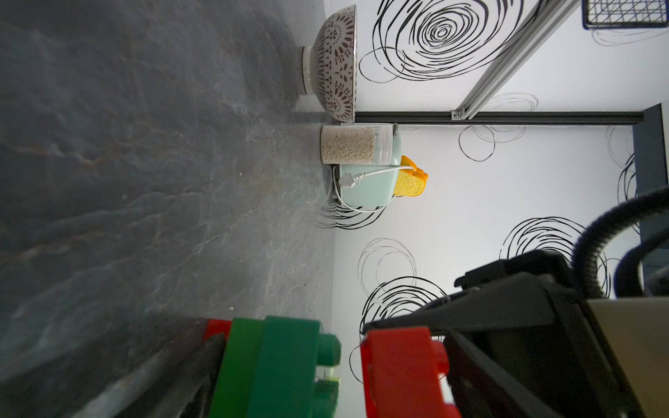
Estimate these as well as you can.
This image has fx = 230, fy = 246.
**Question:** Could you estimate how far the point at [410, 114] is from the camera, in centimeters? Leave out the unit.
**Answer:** 78.3

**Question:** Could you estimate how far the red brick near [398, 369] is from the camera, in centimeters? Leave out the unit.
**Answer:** 6.7

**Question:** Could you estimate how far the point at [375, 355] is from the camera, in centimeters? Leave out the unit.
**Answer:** 6.9

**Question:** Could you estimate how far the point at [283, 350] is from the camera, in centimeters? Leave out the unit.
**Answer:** 7.9

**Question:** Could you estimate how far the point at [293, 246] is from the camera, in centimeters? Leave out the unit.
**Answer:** 25.5

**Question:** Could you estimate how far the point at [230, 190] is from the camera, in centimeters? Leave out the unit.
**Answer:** 12.6

